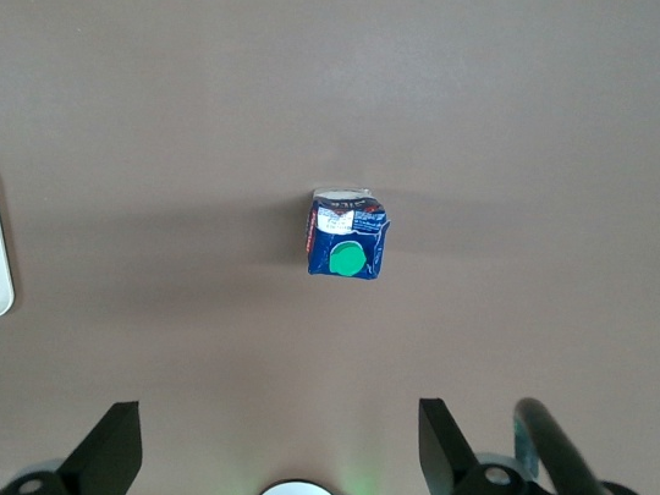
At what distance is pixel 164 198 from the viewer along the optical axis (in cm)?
62.4

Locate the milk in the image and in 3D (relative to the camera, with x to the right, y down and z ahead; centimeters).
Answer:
(345,236), at (1.4, -1.0, 43.3)

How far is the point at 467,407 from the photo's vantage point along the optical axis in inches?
27.89

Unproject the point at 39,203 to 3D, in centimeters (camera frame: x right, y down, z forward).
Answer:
(-39.4, -6.0, 62.0)

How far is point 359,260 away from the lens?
0.442m

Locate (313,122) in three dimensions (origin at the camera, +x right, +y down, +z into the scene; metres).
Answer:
(-0.022, -0.160, 0.604)

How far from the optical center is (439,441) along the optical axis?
0.415 feet

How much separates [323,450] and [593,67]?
64.5 cm

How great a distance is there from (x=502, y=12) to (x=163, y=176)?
0.476 metres

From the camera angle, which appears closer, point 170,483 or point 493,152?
point 493,152

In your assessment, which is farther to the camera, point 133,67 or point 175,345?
point 175,345

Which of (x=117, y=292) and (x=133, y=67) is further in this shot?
(x=117, y=292)

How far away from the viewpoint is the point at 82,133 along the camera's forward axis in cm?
60.0

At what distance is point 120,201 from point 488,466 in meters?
0.609

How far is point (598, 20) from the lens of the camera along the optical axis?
58.1 centimetres

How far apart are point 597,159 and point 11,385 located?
88.5cm

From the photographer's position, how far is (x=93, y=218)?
627 millimetres

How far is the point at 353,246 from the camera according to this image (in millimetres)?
436
